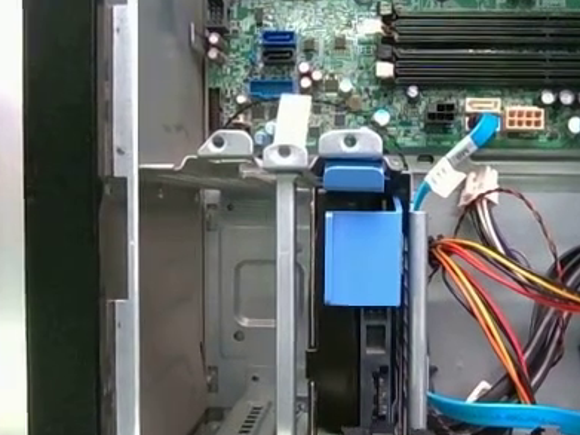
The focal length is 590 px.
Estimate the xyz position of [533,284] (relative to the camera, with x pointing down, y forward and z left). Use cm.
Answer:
(2.7, 22.8, -9.8)

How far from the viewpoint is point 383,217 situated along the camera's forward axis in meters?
0.159

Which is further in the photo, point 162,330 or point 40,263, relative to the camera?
point 162,330

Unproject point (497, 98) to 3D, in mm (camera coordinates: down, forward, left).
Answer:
(-58, 281, -102)

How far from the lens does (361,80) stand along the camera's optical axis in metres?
0.296

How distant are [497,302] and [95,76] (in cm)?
22.6

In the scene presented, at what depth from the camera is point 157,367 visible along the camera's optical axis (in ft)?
0.774

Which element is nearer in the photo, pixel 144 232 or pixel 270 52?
pixel 144 232

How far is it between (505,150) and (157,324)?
19.0 centimetres

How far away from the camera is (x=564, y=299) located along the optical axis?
229 millimetres

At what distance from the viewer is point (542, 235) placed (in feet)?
0.972

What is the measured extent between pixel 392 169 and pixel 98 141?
0.076m

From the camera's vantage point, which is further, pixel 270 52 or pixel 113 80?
pixel 270 52

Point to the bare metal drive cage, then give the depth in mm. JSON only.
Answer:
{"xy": [282, 314], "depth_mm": 166}

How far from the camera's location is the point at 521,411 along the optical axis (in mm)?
192

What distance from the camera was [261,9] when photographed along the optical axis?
30.0 centimetres

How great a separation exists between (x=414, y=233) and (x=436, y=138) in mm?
142

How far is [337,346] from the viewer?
0.540 ft
